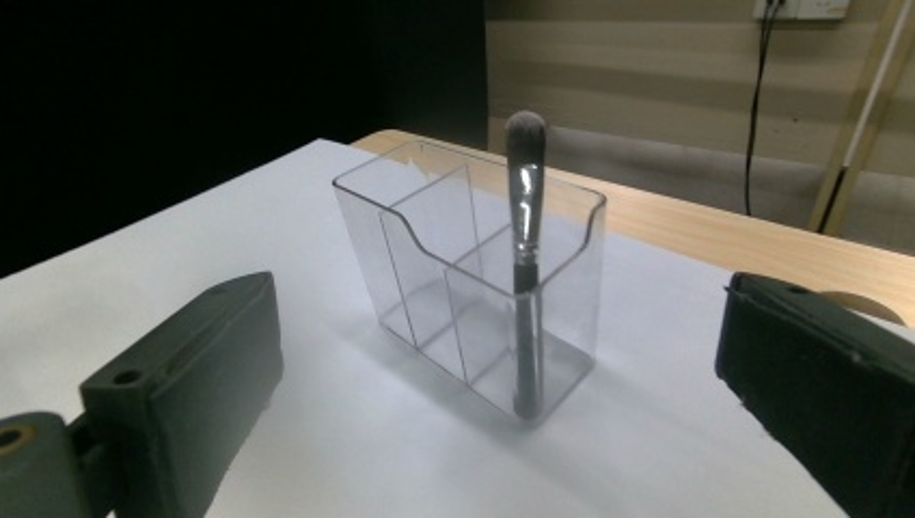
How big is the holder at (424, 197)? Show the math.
True span ≈ 13.2 cm
Opposite edges: (353, 244), (597, 317)
Span in the image = sqrt((597 - 353)^2 + (317 - 244)^2) = 255 px
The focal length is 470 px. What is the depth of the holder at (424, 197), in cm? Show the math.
Depth = focal length * true span / span in the image = 470 * 13.2 / 255 = 24.3 cm
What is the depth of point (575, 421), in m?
0.222
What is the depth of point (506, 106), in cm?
167.2
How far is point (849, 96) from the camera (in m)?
1.046
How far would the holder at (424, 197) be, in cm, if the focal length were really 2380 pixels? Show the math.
Depth = focal length * true span / span in the image = 2380 * 13.2 / 255 = 123.2 cm
